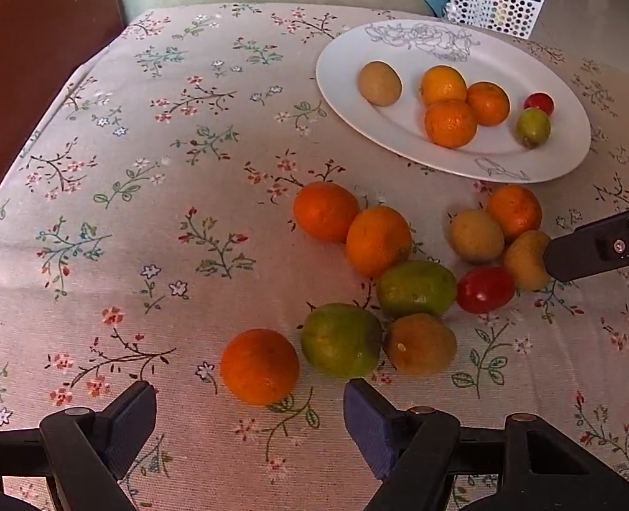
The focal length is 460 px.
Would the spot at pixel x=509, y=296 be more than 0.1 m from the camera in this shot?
yes

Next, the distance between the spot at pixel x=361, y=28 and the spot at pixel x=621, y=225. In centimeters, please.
Straight line: 27.4 cm.

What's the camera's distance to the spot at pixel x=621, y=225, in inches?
Depth: 6.0 in.

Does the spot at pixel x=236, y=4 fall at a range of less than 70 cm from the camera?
yes

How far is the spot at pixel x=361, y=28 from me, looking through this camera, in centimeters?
Looks like 35.1 cm.

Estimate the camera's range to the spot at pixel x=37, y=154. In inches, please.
It's roughly 10.6 in from the lens.

